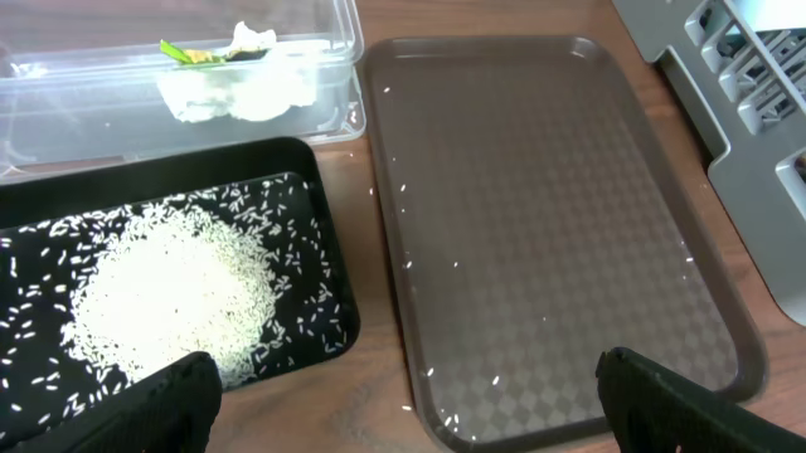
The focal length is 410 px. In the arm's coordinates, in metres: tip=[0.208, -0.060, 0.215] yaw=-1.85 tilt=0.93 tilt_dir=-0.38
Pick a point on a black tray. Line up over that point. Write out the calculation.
Black tray: at (278, 159)
Going straight down, the gripper lands at: (361, 413)
Gap right in the picture ≈ -0.086 m
Gap up in the picture ≈ 0.201 m
Picture right, in the arm's axes = (cos(yaw), sin(yaw)) = (cos(-1.85), sin(-1.85)) = (-0.276, -0.961)
Picture up, in the arm's axes = (-sin(yaw), cos(yaw)) = (0.961, -0.276)
Move = gap right * picture right + gap up * picture up = -0.086 * (-0.276, -0.961) + 0.201 * (0.961, -0.276) = (0.217, 0.027) m
New position = tip + move = (0.208, -0.060) + (0.217, 0.027) = (0.425, -0.033) m
Length of the move = sqrt(0.217^2 + 0.027^2) = 0.219 m
Already lined up (within 0.02 m)? 0.219 >= 0.02, so no
